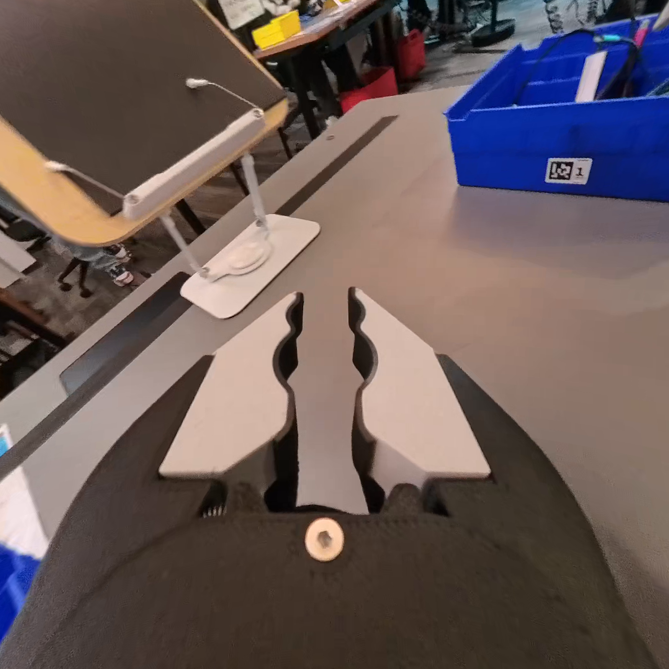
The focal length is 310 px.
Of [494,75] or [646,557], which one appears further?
[494,75]

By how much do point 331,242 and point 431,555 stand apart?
454 millimetres

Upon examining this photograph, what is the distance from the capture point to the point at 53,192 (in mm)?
313

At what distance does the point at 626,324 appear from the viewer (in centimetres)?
26.4

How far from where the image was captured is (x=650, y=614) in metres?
0.17

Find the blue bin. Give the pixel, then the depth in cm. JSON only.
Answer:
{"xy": [556, 137], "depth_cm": 33.0}

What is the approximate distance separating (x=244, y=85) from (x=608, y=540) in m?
0.57

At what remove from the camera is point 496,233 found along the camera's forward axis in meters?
0.37

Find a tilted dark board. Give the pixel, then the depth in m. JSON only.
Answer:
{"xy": [99, 76], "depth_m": 0.343}

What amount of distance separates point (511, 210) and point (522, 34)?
147.11 inches

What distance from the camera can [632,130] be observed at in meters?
0.29

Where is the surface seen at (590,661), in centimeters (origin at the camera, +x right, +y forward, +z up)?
(3.1, 4.0, -4.0)

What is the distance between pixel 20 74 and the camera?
1.053 feet

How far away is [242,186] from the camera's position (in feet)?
5.52

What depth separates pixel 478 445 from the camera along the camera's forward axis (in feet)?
0.23

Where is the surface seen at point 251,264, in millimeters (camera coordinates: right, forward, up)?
(-134, 485, 114)

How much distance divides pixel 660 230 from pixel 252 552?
0.44 m

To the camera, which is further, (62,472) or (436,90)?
(436,90)

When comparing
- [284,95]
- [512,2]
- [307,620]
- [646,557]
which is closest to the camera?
[307,620]

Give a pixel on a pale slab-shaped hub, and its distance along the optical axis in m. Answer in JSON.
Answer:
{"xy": [589, 76], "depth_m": 0.393}

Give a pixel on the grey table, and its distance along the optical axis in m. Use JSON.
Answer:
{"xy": [476, 276], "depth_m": 0.344}
